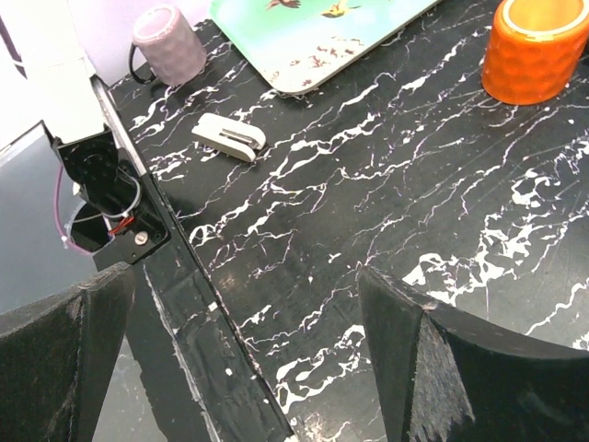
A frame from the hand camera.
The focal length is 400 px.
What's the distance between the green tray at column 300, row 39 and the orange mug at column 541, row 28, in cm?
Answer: ~31.2 centimetres
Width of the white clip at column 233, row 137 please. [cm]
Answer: ~4.5 centimetres
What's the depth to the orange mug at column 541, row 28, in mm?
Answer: ~373 millimetres
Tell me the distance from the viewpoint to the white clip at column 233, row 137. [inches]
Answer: ~20.8 inches
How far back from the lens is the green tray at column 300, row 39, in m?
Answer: ~0.587 metres
